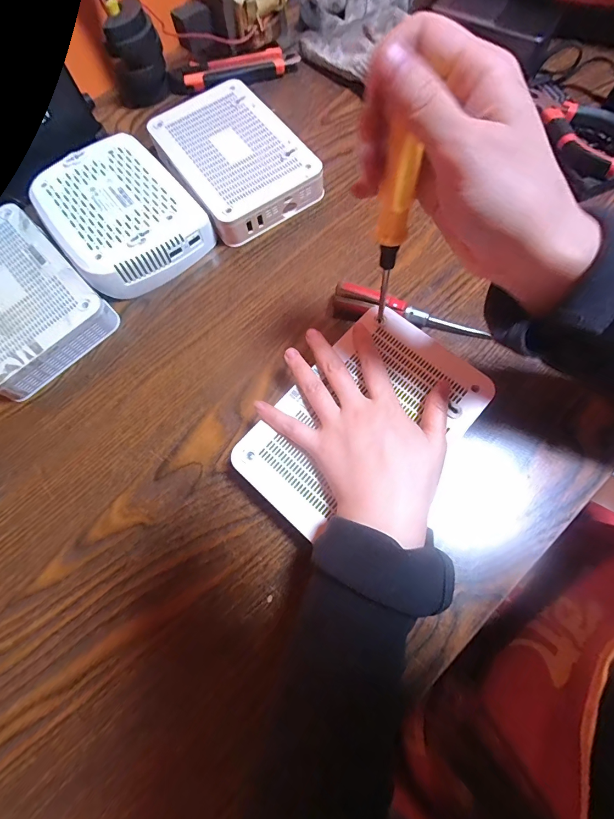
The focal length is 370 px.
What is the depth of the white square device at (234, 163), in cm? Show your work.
Edge pixels: (191, 97), (285, 221)
True span ~ 16.5 cm
Span in pixels = sqrt((285 - 191)**2 + (221 - 97)**2) = 156 px
Distance from the camera = focal length * true span / span in pixels = 370 * 16.5 / 156 = 39.1 cm
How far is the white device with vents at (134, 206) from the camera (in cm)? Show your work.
Edge pixels: (71, 152), (168, 282)
True span ~ 16.2 cm
Span in pixels = sqrt((168 - 71)**2 + (282 - 152)**2) = 162 px
Distance from the camera = focal length * true span / span in pixels = 370 * 16.2 / 162 = 37.0 cm
